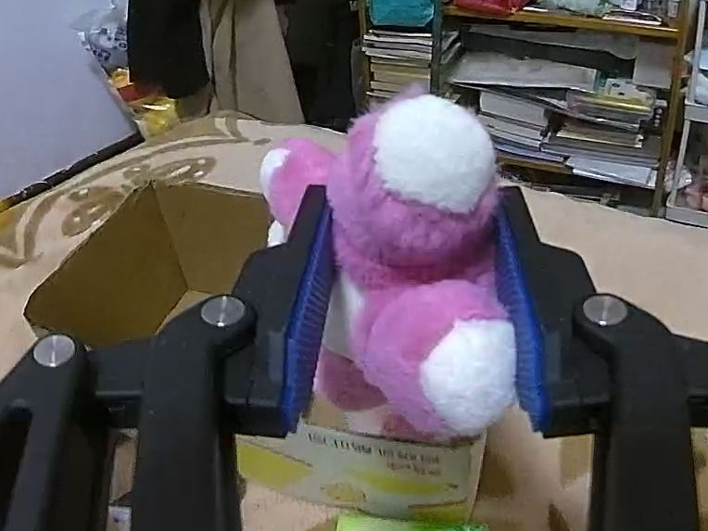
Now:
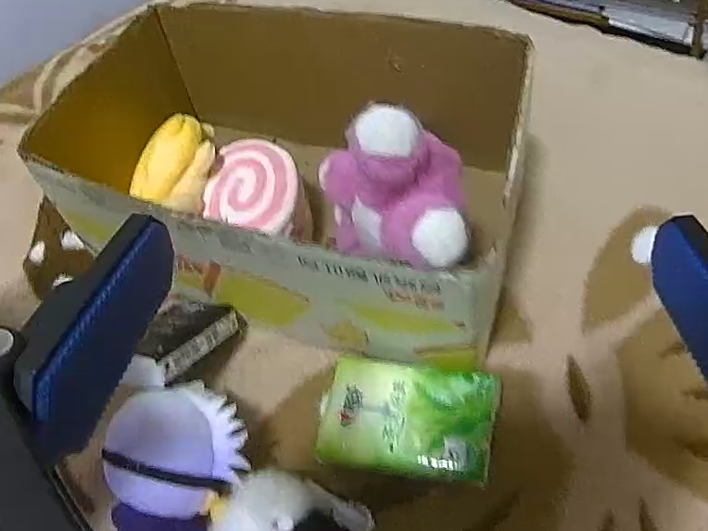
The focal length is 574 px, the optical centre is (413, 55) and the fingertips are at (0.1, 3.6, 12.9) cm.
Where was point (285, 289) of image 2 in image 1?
[290, 457]
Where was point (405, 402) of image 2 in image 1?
out of view
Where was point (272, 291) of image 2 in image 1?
[277, 458]
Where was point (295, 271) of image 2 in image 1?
[302, 444]
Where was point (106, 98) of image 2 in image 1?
[102, 272]
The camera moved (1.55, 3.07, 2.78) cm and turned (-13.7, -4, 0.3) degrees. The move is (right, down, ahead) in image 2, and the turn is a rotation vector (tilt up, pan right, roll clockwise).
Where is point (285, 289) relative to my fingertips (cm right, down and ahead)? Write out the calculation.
In image 1: (290, 457)
Lens distortion: too large to triangulate
Depth: about 22.9 cm
Right of the camera: about -5.5 cm
Down from the camera: about 10.1 cm
Offset = (right, down, depth) - fingertips = (-5.5, 10.1, 22.9) - (0.1, 3.6, 12.9) = (-5.6, 6.5, 10.0) cm
Is that point where the fingertips would close? no
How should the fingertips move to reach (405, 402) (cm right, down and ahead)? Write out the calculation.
In image 1: out of view, so can't triangulate
Depth: about 21.5 cm
Right of the camera: about -0.3 cm
Down from the camera: about 15.0 cm
Offset = (right, down, depth) - fingertips = (-0.3, 15.0, 21.5) - (0.1, 3.6, 12.9) = (-0.4, 11.4, 8.6) cm
Is that point where the fingertips would close? no
